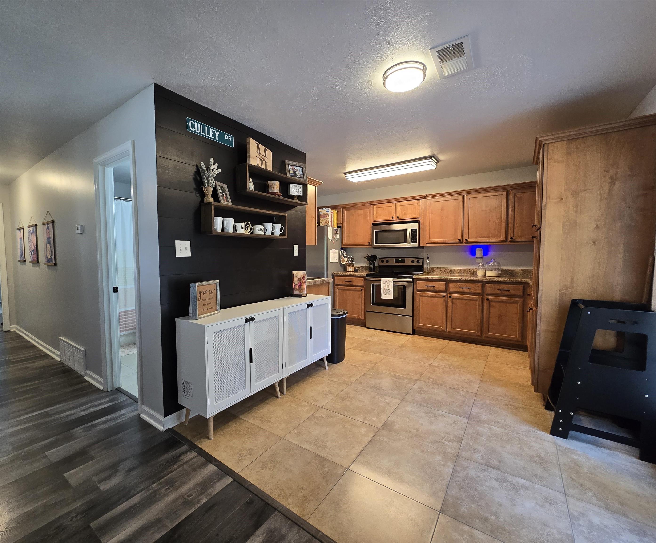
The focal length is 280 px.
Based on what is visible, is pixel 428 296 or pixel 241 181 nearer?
pixel 241 181

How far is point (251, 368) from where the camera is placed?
2.26 m

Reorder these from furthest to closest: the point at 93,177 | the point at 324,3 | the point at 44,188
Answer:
1. the point at 44,188
2. the point at 93,177
3. the point at 324,3

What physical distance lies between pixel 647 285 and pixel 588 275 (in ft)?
1.08

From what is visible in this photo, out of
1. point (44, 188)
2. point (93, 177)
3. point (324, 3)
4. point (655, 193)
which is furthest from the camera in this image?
point (44, 188)

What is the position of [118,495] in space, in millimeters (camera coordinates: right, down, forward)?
(-1152, 1229, 1547)

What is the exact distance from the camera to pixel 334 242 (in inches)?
213

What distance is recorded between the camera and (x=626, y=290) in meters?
2.17

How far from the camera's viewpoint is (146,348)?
7.28 feet

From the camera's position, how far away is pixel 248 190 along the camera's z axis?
98.7 inches

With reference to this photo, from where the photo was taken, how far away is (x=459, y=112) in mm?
2479

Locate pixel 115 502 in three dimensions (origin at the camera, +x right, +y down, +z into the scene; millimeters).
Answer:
(-1133, 1231, 1504)

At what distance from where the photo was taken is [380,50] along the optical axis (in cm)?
171

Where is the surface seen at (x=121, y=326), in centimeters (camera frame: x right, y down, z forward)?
(-299, 80, 408)

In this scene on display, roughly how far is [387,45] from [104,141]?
2.49 meters

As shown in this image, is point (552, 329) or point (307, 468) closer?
point (307, 468)

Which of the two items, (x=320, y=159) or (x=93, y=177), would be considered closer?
(x=93, y=177)

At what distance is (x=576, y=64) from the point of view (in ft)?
6.06

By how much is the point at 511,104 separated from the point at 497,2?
3.92ft

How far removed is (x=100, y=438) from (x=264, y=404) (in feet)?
3.86

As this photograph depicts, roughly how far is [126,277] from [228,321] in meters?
2.97

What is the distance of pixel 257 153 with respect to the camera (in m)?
2.59

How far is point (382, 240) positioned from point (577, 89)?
10.5 ft
